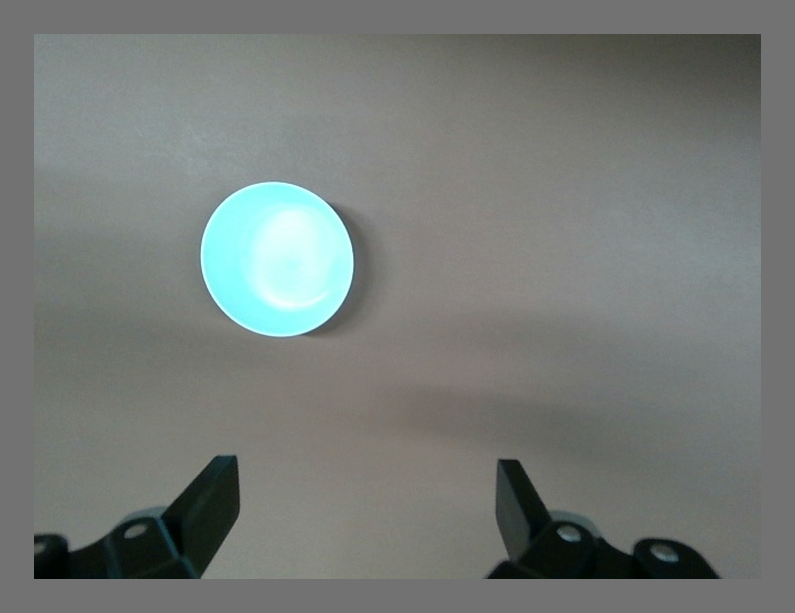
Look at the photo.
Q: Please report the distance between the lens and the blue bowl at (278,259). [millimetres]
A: 378 millimeters.
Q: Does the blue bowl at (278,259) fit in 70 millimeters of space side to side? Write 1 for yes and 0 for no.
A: 0
